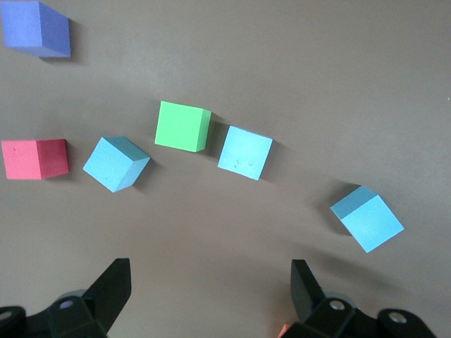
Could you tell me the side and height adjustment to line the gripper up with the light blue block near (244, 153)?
3cm right; 7cm up
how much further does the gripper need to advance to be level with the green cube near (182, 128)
22cm
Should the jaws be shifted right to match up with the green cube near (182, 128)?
no
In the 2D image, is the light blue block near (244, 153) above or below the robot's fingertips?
above
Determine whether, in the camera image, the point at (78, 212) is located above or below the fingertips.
above
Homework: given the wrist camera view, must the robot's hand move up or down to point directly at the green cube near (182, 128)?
up
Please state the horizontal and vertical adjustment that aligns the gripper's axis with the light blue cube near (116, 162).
15cm left; 6cm up
